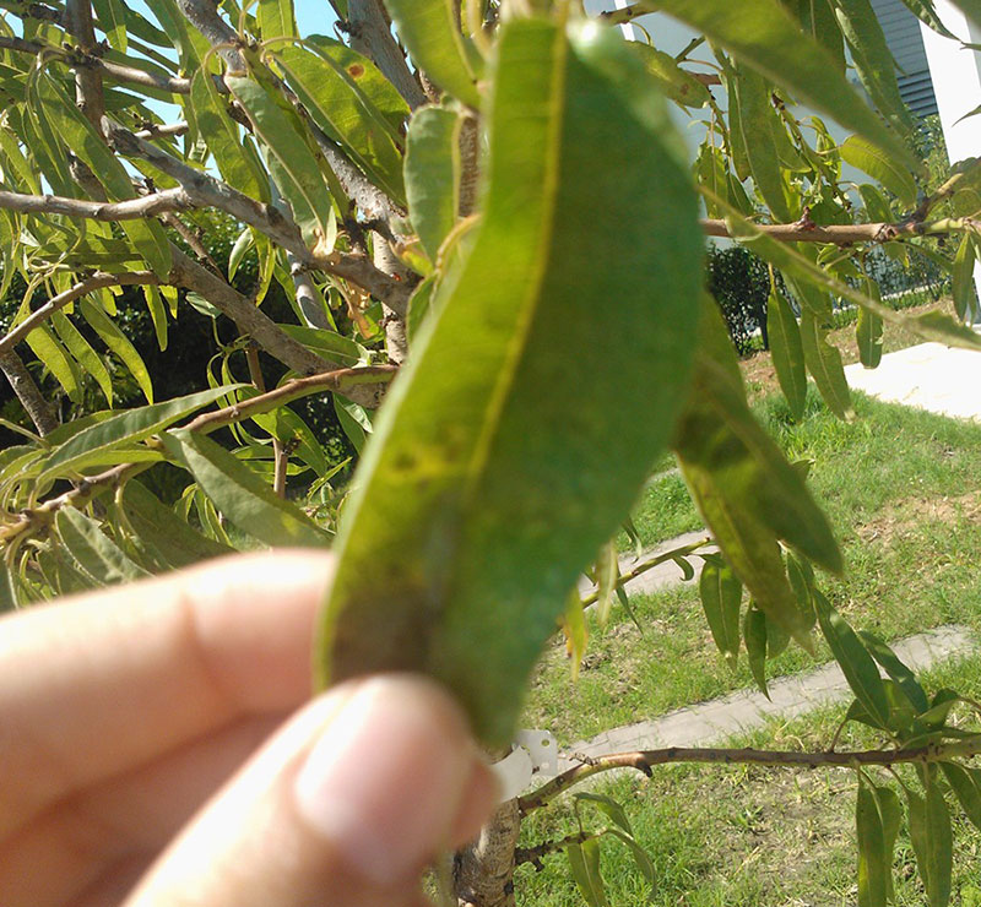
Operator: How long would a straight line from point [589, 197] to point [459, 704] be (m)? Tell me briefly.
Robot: In the real scene, point [589, 197] and point [459, 704] are separated by 0.054 m, point to point.
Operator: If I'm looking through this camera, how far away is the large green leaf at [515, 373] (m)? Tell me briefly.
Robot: The z-distance from the camera to the large green leaf at [515, 373] is 0.140 m.
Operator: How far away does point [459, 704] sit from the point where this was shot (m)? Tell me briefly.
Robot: The z-distance from the camera to point [459, 704] is 0.150 m.
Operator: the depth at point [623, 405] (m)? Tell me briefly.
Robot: The distance from the camera to point [623, 405] is 0.141 m.
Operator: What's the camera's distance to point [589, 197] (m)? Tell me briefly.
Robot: Along the camera's viewing axis, point [589, 197] is 0.141 m out.
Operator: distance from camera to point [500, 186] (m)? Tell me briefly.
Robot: The z-distance from the camera to point [500, 186] is 0.139 m.
